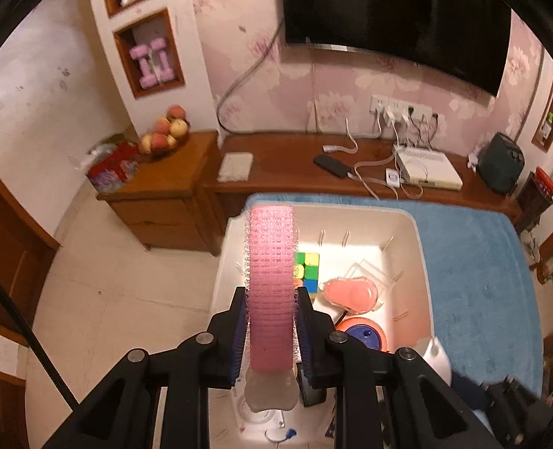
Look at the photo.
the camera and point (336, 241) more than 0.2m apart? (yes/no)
Yes.
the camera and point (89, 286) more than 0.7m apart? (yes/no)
Yes.
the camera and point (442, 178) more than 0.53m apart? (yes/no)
Yes.
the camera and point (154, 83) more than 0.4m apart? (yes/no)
Yes.
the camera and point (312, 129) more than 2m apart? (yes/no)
No.
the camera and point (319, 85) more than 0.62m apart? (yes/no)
Yes.
